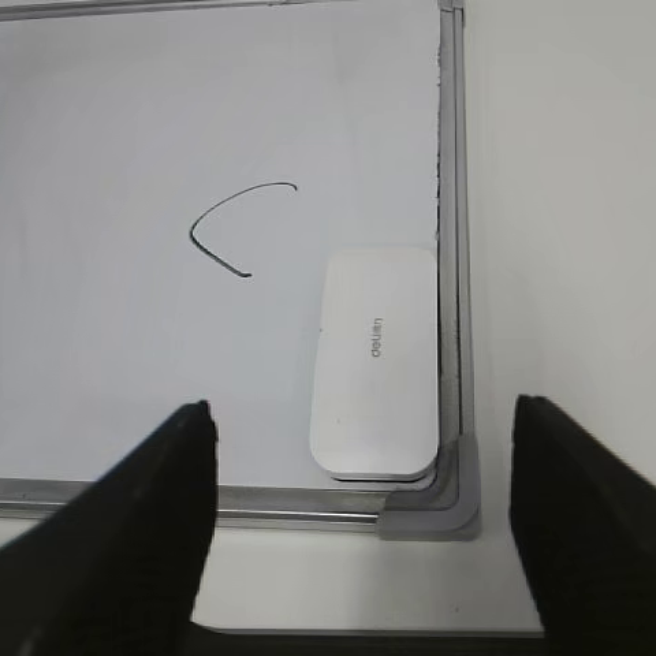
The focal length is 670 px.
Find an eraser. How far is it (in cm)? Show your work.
Location: (376, 361)
Opposite edges: (315, 364), (436, 364)
Apparent size = 436 - 315 = 121 px
True size ≈ 6.5 cm
Depth = focal length * true size / apparent size = 670 * 6.5 / 121 = 36.0 cm
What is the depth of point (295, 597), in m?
0.310
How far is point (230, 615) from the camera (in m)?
0.309
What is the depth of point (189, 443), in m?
0.100
